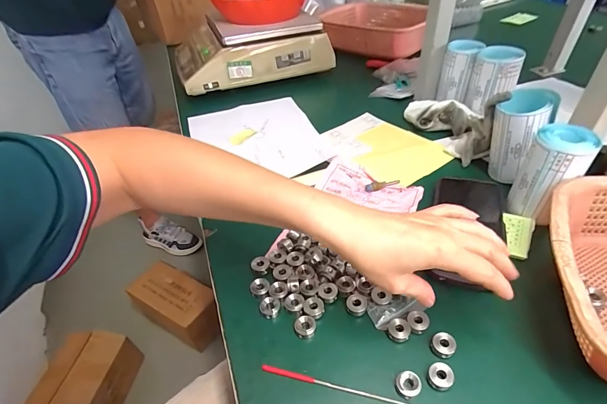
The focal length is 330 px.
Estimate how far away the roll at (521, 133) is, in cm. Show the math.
Endpoints: (551, 90), (491, 178)
Actual size ≈ 13.4 cm
Apparent size = √((551 − 491)² + (178 − 90)²) = 107 px
Depth = focal length × actual size / apparent size = 330 × 13.4 / 107 = 41.3 cm
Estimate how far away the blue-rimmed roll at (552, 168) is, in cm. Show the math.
Endpoints: (576, 125), (529, 218)
Actual size ≈ 11.7 cm
Apparent size = √((576 − 529)² + (218 − 125)²) = 104 px
Depth = focal length × actual size / apparent size = 330 × 11.7 / 104 = 37.1 cm
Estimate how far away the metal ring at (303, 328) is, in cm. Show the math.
Endpoints: (305, 315), (305, 339)
Actual size ≈ 2.2 cm
Apparent size = 339 − 315 = 24 px
Depth = focal length × actual size / apparent size = 330 × 2.2 / 24 = 30.3 cm
